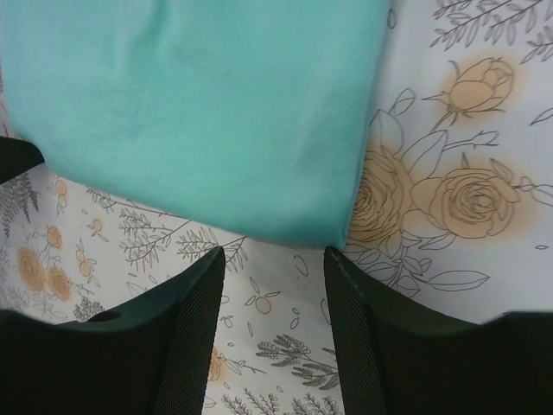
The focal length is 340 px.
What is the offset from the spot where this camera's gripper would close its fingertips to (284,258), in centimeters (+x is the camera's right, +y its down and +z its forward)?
(0.5, 0.4, 1.5)

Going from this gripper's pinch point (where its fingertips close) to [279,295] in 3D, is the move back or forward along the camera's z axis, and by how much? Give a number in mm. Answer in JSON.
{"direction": "forward", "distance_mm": 20}

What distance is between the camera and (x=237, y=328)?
0.19 meters

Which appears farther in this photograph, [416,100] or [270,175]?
[270,175]

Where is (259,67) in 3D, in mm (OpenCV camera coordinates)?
(-8, -63, 148)

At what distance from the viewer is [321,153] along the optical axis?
140 millimetres

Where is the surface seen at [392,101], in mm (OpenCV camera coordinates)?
(44, -41, 127)

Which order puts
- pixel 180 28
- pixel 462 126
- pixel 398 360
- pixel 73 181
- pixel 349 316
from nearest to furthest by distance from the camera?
pixel 398 360, pixel 349 316, pixel 462 126, pixel 180 28, pixel 73 181

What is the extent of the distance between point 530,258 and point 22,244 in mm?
345

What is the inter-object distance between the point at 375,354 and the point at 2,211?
338 millimetres

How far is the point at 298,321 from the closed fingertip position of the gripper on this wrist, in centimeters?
4.1

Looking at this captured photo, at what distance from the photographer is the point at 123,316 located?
0.07 metres

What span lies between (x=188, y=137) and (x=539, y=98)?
14.5cm

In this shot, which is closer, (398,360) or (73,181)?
(398,360)

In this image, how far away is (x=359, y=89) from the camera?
13.1 centimetres

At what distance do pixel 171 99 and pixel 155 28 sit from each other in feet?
0.12

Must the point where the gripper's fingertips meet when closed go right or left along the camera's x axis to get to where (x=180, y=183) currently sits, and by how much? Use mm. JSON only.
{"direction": "left", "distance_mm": 50}

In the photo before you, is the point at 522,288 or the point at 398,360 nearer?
the point at 398,360

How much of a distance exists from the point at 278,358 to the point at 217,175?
3.94 inches

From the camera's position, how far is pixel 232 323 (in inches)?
7.42

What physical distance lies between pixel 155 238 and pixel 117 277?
53 millimetres

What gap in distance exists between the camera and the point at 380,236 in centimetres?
14.0

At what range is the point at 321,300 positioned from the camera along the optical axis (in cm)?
15.9

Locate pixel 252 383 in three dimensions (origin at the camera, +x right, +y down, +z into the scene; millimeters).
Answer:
(-14, 97, 191)

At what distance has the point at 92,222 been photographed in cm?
23.1

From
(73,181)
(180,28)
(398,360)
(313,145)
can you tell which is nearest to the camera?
(398,360)

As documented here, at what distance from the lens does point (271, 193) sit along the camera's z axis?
155mm
